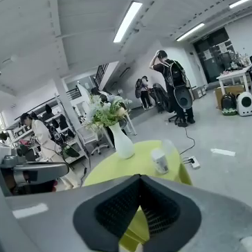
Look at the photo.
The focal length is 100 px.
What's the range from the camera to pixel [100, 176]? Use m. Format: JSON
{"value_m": 0.50}
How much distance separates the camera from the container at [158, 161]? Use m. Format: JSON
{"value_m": 0.32}
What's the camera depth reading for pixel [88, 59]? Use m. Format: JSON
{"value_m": 3.17}
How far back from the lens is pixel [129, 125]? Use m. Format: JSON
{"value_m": 3.46}
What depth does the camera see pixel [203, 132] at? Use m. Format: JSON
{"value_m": 1.46}
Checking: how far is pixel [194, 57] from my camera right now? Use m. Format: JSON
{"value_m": 3.63}
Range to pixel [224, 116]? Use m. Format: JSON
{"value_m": 1.49}
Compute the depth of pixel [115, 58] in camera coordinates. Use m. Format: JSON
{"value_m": 3.50}
